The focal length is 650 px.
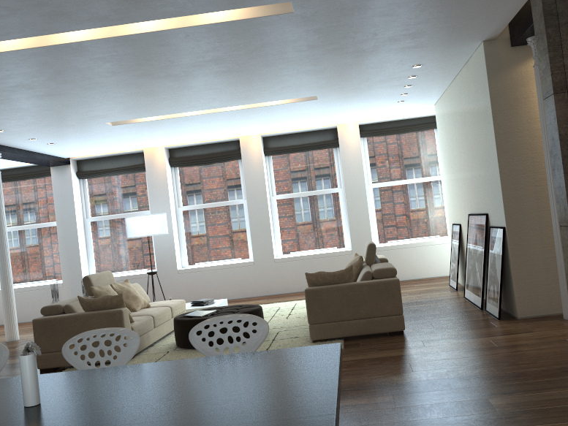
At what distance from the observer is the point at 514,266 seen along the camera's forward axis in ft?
22.3

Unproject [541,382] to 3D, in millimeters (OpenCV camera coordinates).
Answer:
(1771, 1167, 4411)

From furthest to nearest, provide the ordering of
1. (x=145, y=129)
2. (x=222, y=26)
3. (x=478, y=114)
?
1. (x=145, y=129)
2. (x=478, y=114)
3. (x=222, y=26)

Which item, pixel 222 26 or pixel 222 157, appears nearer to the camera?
pixel 222 26

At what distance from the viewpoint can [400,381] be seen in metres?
4.90

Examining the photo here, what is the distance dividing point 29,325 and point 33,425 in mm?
10655

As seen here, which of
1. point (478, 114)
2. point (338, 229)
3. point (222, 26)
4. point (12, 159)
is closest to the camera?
point (222, 26)

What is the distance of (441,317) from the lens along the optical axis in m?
7.48

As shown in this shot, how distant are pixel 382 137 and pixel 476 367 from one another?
7733mm

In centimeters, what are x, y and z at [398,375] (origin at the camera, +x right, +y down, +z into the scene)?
(91, 128, 510)

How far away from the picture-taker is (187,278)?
12261 millimetres

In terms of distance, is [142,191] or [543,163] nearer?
[543,163]

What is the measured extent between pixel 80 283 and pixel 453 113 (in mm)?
7609

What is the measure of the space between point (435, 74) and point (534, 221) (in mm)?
2521

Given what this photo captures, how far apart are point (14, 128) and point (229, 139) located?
170 inches

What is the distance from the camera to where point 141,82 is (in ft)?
23.3

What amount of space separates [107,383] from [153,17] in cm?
325

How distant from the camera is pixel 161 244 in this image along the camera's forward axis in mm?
12319

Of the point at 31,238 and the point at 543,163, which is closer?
the point at 543,163

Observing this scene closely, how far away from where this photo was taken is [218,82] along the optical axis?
294 inches

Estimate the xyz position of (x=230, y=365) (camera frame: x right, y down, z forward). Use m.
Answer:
(-0.22, 0.63, 2.70)

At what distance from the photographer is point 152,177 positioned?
12.3 meters

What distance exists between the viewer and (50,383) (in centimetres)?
279
